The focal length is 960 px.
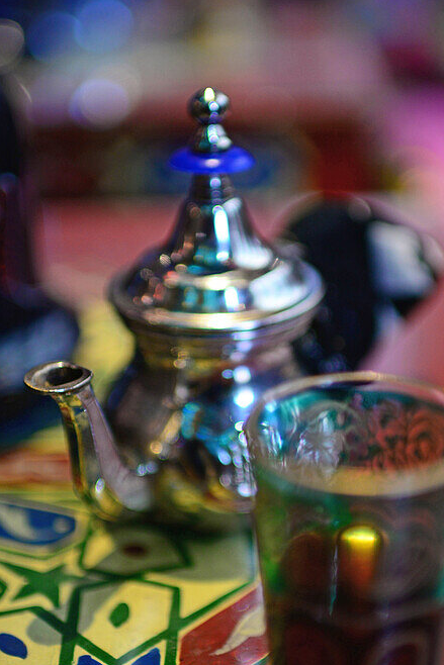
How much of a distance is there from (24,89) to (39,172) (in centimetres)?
15

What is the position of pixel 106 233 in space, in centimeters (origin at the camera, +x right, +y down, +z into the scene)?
(-11, -9, 94)

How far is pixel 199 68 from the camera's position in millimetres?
2029

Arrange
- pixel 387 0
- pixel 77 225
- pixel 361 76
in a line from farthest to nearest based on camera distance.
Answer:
pixel 387 0
pixel 361 76
pixel 77 225

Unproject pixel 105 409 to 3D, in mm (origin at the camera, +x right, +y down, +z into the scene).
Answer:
(-57, 38, 478)

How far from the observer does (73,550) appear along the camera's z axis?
0.47 m

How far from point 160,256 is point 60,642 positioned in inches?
7.1

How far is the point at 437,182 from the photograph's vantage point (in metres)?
2.34

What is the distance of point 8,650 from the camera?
0.40 metres

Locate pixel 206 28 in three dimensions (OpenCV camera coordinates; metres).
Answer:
(-0.03, -0.71, 2.28)

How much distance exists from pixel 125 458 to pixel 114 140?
141 centimetres

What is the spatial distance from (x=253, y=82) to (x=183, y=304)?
58.9 inches

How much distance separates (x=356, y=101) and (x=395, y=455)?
1.45 m

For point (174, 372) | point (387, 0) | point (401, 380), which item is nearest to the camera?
point (401, 380)

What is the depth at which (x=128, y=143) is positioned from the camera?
180cm

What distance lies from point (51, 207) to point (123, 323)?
0.67 m

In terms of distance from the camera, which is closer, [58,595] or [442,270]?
[58,595]

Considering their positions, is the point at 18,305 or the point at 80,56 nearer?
the point at 18,305

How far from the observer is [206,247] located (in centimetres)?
45

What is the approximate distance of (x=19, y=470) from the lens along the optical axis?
21.7 inches

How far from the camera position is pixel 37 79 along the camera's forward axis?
1.97 metres

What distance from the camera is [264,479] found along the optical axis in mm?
317

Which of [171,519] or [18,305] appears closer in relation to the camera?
[171,519]
